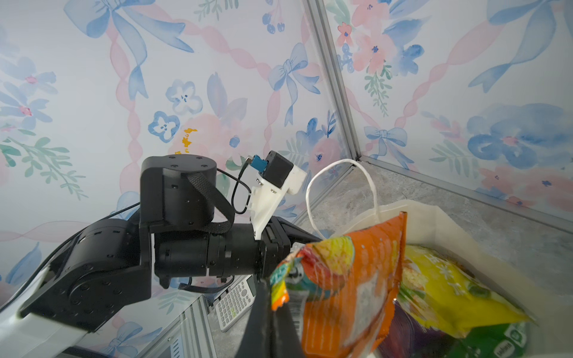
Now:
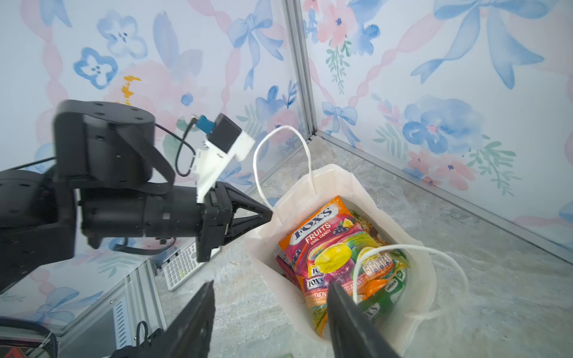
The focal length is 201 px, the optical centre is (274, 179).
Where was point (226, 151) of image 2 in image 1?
[279, 186]
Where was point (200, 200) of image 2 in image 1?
[257, 236]
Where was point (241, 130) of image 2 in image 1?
[293, 165]
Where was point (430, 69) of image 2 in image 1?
[495, 76]
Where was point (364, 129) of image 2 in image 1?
[417, 150]
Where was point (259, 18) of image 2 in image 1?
[295, 61]
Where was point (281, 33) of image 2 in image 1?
[316, 70]
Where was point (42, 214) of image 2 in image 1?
[127, 259]
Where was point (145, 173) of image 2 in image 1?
[209, 214]
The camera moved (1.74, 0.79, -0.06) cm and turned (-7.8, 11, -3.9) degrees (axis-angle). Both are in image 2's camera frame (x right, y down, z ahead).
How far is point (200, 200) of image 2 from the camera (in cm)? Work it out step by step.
Same point in image 1: (257, 236)
Lens distortion: small
With the camera's turn undone = (257, 236) rotated by (7.8, -11, 3.9) degrees = (215, 206)
Disparity in x = 215 - 200 = 15 px
Pixels from centre = 215 - 274 = -59 px
Depth = (focal length × move right - pixels from centre × move ahead) / disparity = (201 × 1.74 - (-59) × (-0.06)) / 15 = (349.74 - 3.54) / 15 = 346.2 / 15 = 23.1 cm
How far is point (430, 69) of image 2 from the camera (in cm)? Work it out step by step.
Same point in image 1: (495, 76)
Lens distortion: small, but non-square pixels can throw off triangulation
Depth ≈ 39.6 cm
